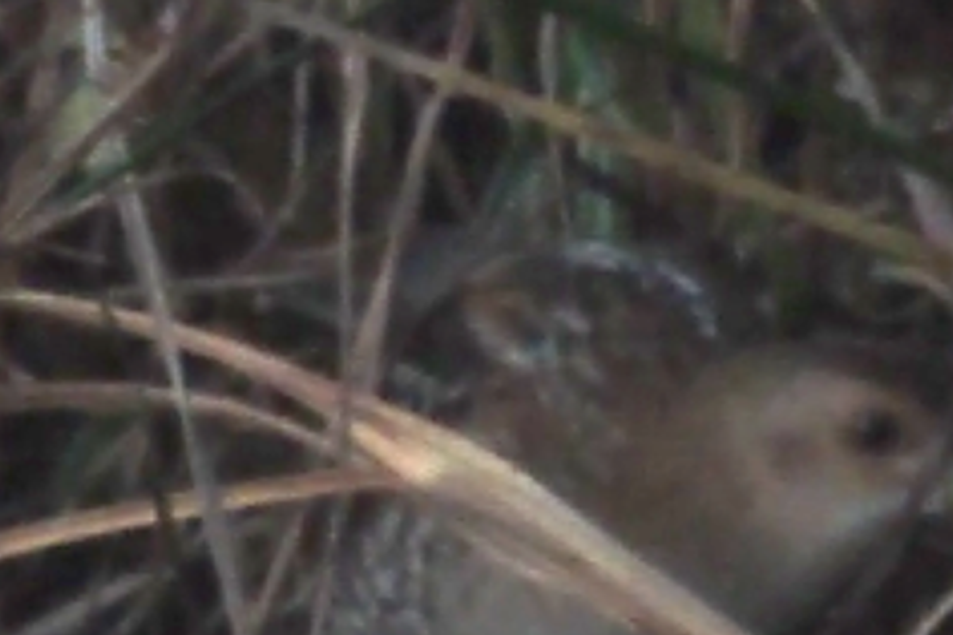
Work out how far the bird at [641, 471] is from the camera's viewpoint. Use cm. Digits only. 75.8
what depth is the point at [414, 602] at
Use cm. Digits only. 75.4
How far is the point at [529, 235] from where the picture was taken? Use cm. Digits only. 78.9
